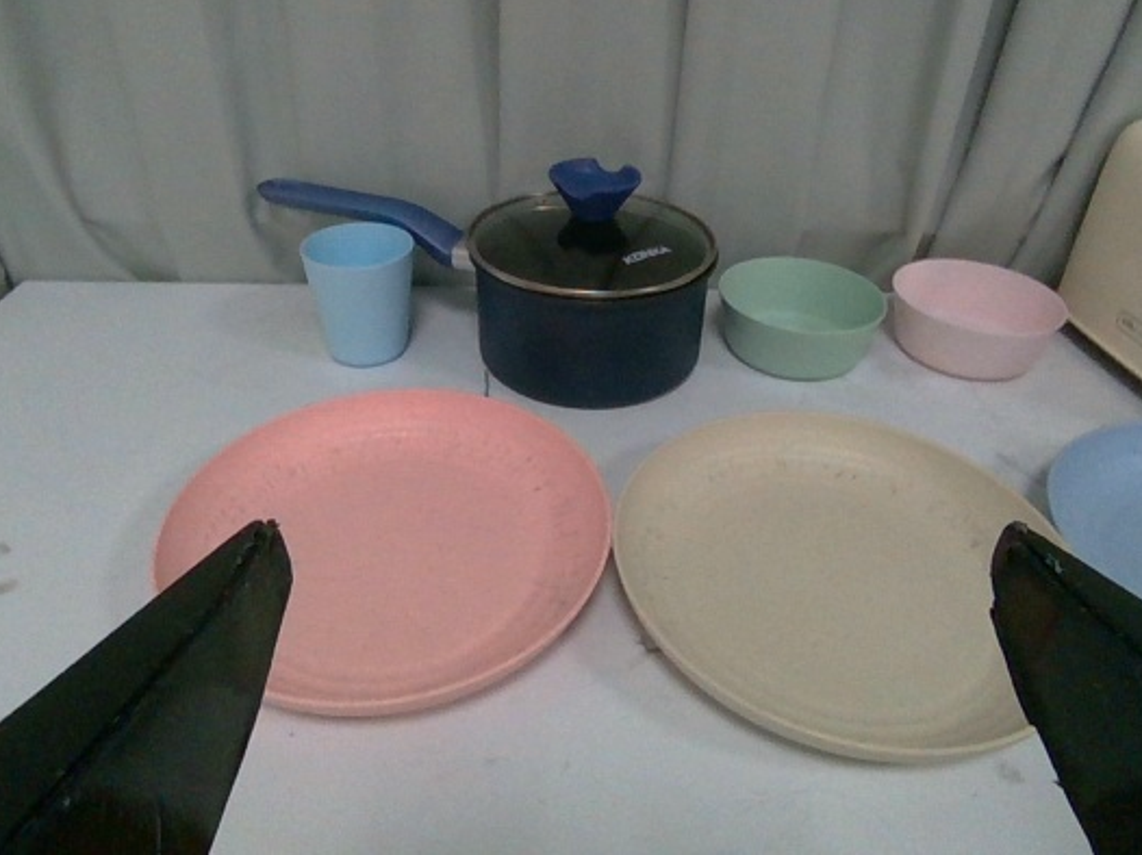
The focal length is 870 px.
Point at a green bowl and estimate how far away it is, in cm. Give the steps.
Position in the image: (810, 302)
Edges: (724, 317), (882, 317)
Size in pixels = 882 - 724 = 158 px
Actual size ≈ 11.0 cm
Distance = focal length · actual size / size in pixels = 870 · 11.0 / 158 = 60.6 cm
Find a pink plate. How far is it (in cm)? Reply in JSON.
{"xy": [443, 517], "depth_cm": 48.6}
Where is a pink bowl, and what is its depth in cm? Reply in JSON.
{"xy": [993, 311], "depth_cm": 67.0}
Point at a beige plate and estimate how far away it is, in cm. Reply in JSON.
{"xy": [806, 552], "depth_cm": 45.5}
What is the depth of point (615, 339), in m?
0.546
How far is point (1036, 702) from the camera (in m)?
0.091
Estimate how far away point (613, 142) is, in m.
0.634
